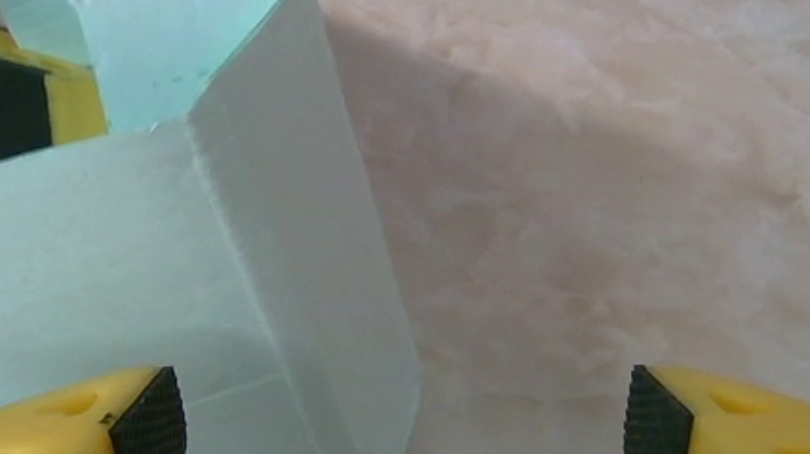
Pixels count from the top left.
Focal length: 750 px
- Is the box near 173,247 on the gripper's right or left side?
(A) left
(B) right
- (A)
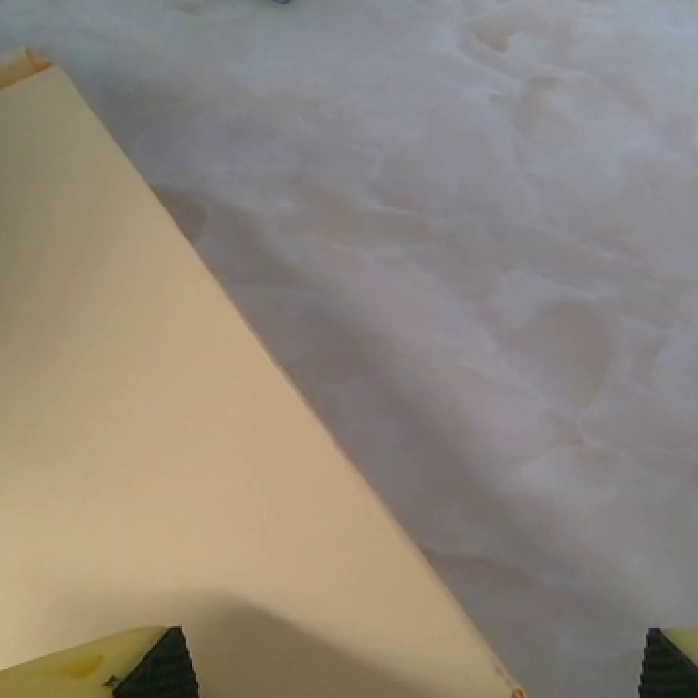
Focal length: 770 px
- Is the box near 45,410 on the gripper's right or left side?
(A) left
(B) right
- (A)
